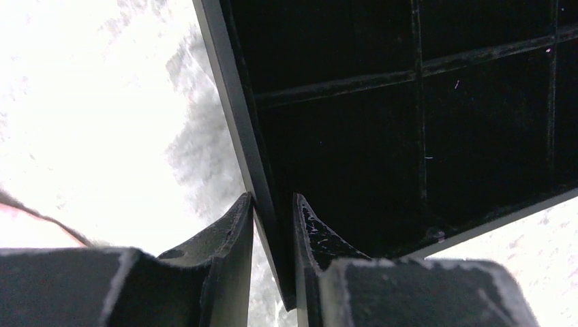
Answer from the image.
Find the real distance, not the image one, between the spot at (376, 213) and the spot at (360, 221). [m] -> Approx. 0.011 metres
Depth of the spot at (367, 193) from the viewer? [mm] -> Approx. 183 millimetres
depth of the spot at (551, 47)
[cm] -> Approx. 20.0 centimetres
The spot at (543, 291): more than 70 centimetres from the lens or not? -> No
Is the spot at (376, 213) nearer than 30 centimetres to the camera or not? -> Yes
